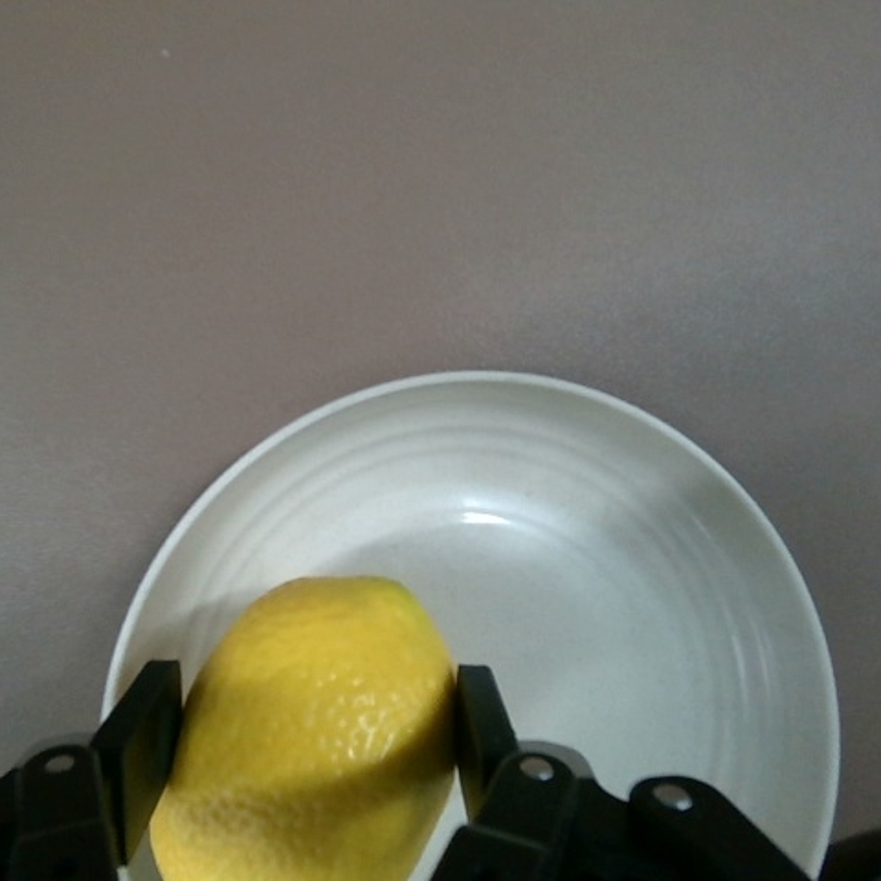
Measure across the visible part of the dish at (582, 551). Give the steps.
Actual span ≈ 18.1 cm
Edge pixels: (188, 514), (829, 659)
Apparent span = √((829 − 188)² + (659 − 514)²) = 657 px
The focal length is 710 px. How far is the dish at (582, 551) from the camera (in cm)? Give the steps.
Distance = focal length × actual span ÷ apparent span = 710 × 18.1 ÷ 657 = 19.6 cm
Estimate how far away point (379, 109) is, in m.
0.218
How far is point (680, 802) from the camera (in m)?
0.103
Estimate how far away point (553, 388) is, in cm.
19.3
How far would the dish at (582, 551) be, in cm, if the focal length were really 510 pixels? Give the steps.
Distance = focal length × actual span ÷ apparent span = 510 × 18.1 ÷ 657 = 14.1 cm
